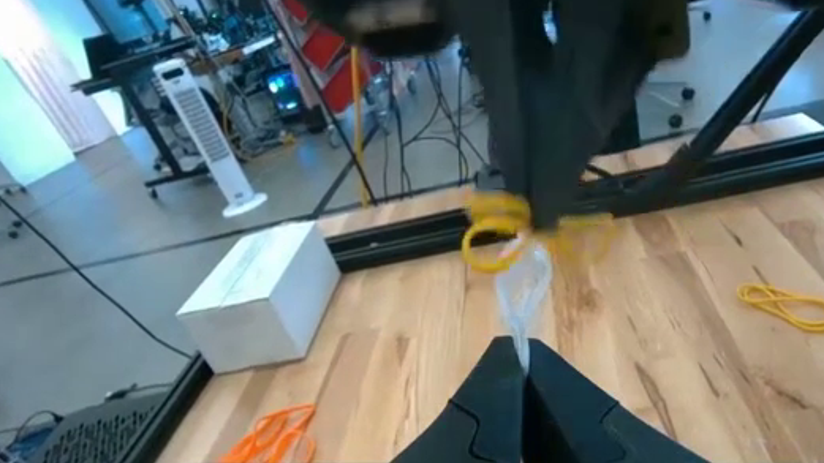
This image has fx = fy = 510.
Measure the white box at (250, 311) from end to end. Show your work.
Real size ≈ 17.1 cm
Edge pixels: (199, 346), (332, 257)
Size in pixels = √((332 − 199)² + (346 − 257)²) = 160 px
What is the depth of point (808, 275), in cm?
42.1
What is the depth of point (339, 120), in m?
3.620
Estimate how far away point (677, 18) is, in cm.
14.6
